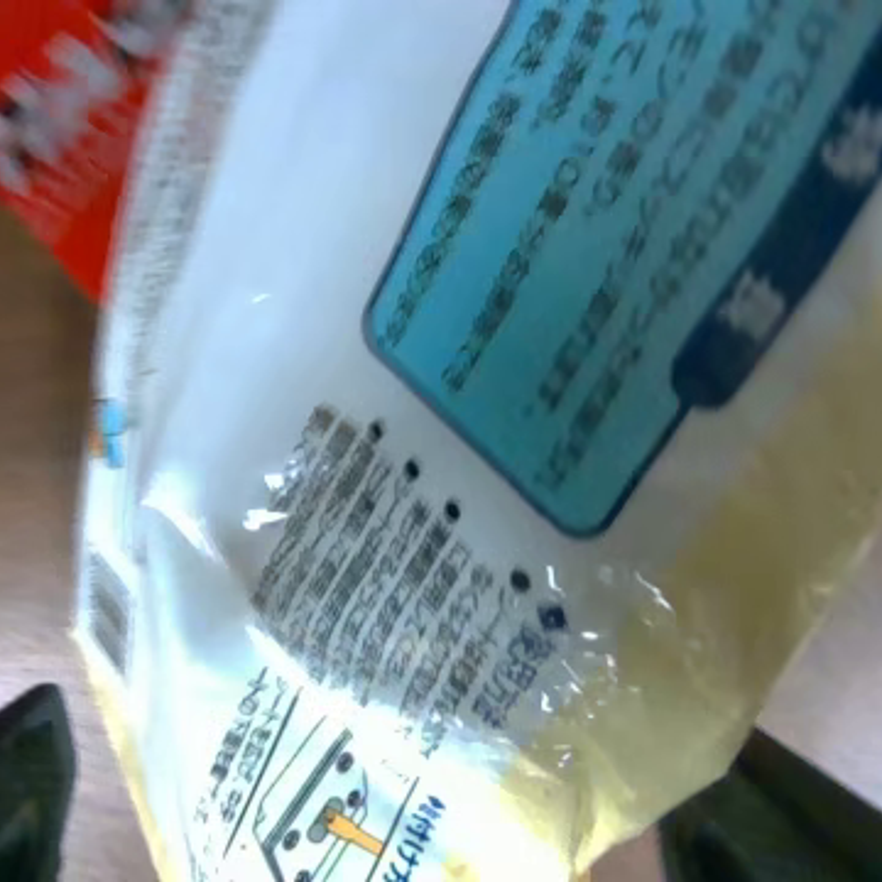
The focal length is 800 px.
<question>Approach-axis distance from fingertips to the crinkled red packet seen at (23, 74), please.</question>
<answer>Around 10 cm forward.</answer>
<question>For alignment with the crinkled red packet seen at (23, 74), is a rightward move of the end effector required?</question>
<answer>no</answer>
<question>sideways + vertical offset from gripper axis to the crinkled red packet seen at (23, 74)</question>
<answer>It's 7 cm left and 7 cm up.</answer>
